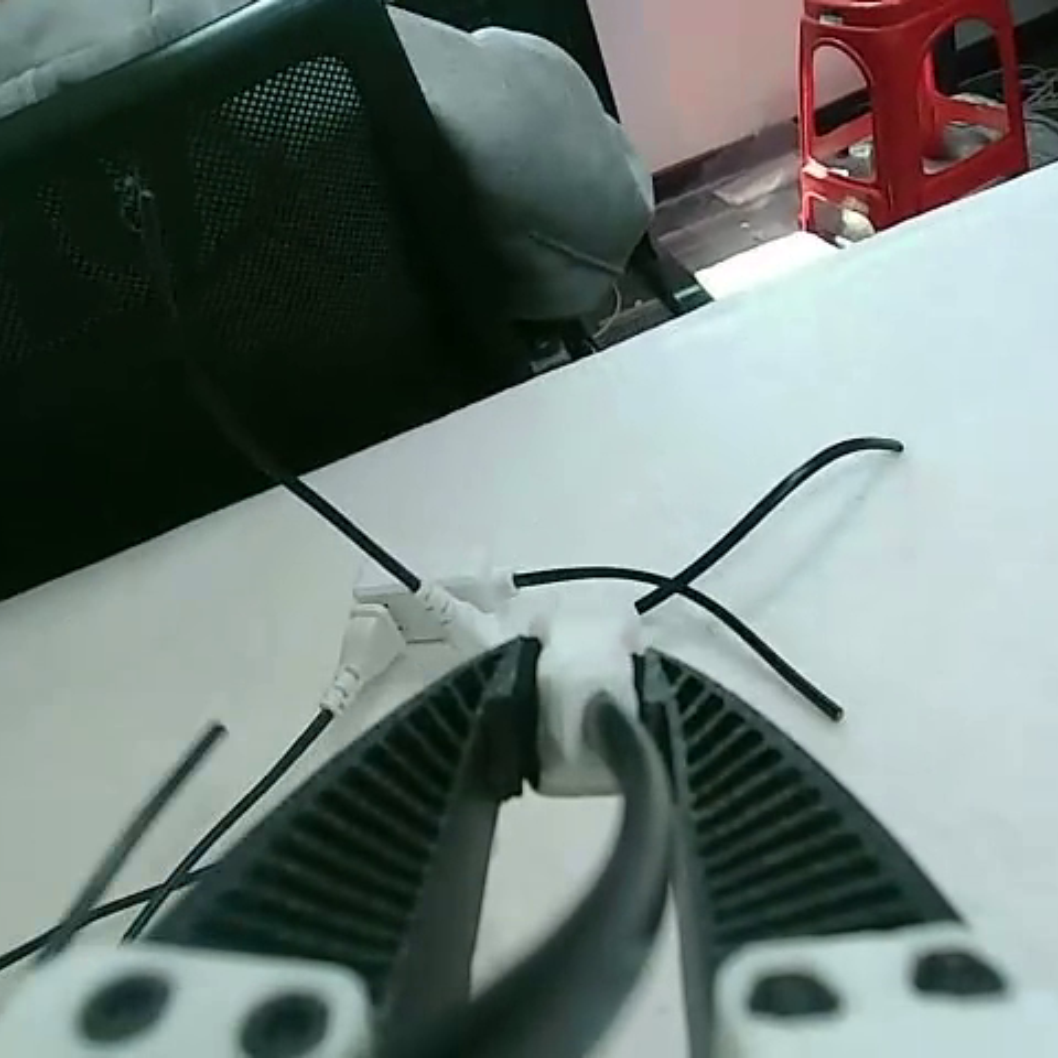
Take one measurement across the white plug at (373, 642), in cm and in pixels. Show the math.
Real size ≈ 3.4 cm
Opposite edges: (352, 704), (385, 608)
Size in the image = sqrt((385 - 352)^2 + (704 - 608)^2) = 102 px
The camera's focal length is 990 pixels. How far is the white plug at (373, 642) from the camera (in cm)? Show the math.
Depth = focal length * real size / size in the image = 990 * 3.4 / 102 = 33.0 cm
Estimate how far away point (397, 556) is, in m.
0.394
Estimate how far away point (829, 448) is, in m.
0.356
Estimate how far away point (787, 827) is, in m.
0.094
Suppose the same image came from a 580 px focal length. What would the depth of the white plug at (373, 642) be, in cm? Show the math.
Depth = focal length * real size / size in the image = 580 * 3.4 / 102 = 19.3 cm
